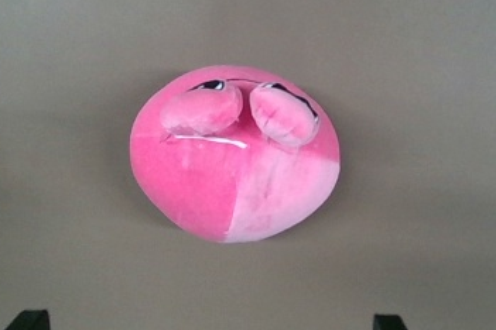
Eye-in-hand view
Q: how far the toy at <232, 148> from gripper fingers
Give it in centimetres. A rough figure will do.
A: Approximately 26 cm
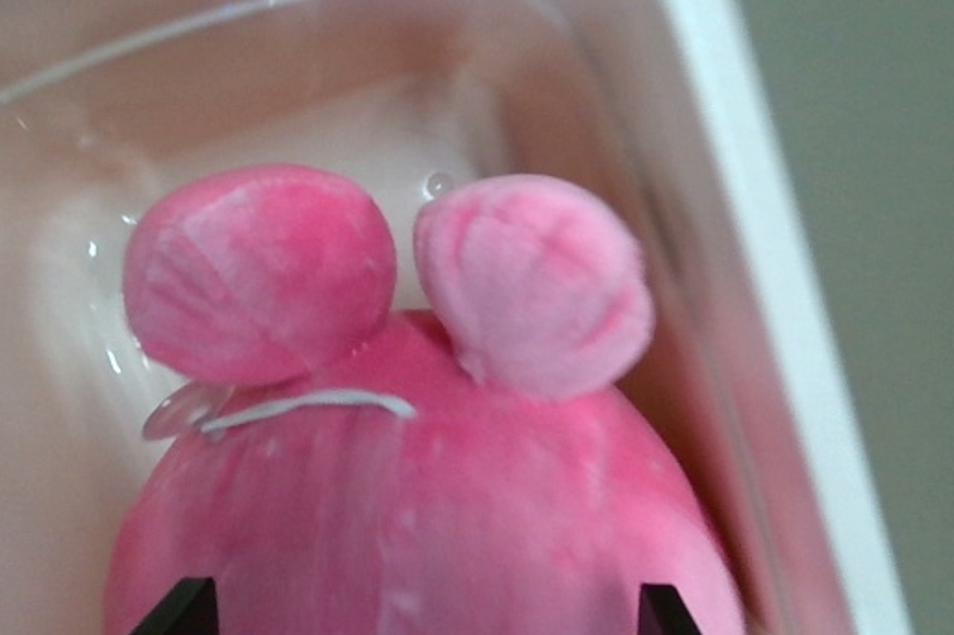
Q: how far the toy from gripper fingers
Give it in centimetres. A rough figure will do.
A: Approximately 2 cm
